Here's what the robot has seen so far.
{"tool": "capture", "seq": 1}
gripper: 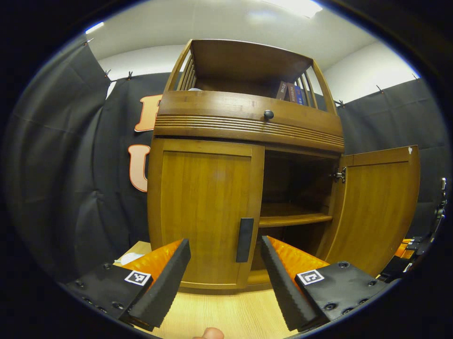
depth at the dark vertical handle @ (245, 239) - 32.2cm
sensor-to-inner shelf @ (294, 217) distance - 41.3cm
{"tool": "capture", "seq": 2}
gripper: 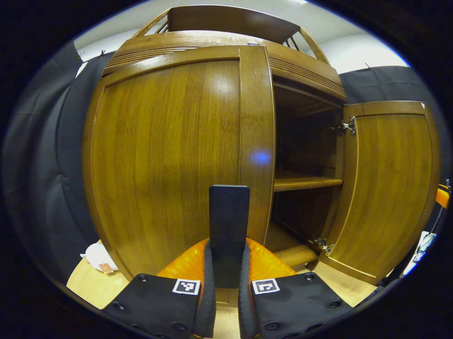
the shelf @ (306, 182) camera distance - 29.7cm
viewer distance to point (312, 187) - 28.8cm
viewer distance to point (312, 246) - 39.7cm
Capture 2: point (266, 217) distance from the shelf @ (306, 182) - 20.7cm
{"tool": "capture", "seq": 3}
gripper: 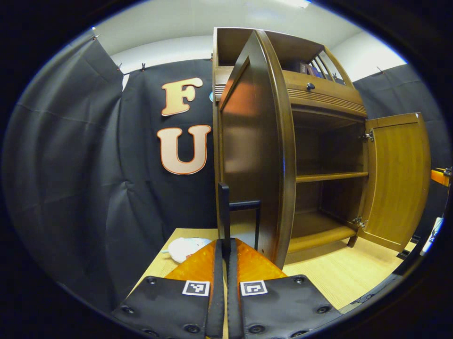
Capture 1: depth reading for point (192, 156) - 32.9cm
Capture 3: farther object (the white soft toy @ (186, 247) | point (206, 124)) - Point (206, 124)
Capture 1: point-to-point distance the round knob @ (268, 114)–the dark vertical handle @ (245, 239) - 35.7cm
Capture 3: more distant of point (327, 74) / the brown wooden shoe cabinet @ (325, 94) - Point (327, 74)
